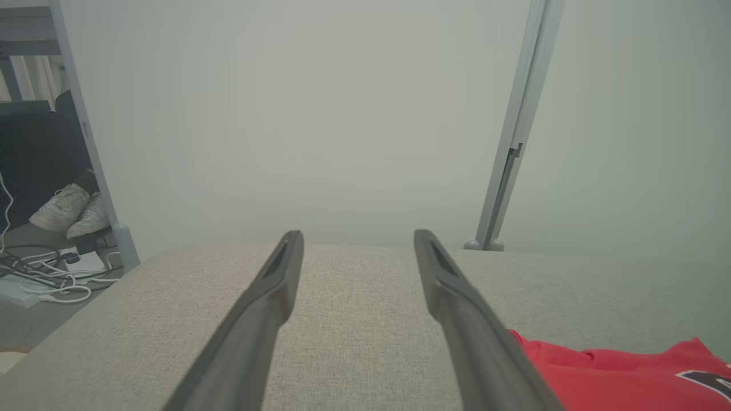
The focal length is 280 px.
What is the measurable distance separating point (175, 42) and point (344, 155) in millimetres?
429

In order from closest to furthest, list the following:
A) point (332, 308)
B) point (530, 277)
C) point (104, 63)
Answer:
point (332, 308) < point (530, 277) < point (104, 63)

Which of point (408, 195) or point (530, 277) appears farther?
point (408, 195)

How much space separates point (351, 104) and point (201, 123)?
1.153ft

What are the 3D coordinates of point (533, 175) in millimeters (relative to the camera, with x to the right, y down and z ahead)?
(425, -107, 703)

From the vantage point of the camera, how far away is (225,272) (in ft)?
1.22

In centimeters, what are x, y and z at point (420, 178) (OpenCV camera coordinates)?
(13.3, -9.7, 69.7)

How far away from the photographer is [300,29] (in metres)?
0.57

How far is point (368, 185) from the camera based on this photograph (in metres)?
0.70

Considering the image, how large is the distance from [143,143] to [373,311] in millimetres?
707

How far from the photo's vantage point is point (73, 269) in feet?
2.90

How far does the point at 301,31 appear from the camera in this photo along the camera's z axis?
569mm

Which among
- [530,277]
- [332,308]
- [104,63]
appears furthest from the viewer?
[104,63]

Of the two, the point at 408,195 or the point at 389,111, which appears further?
the point at 408,195

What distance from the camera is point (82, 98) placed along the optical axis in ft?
1.99

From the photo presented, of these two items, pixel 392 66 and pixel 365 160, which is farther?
pixel 365 160

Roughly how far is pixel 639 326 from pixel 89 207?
5.047 ft

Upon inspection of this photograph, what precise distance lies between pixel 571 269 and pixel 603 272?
0.05 m

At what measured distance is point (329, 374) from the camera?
0.772ft

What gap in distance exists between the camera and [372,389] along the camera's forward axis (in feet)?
0.74

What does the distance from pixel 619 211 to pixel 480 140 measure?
45.8cm

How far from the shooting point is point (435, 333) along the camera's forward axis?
0.916 feet

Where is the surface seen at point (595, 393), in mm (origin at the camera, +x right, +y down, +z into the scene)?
(167, 128, 193)
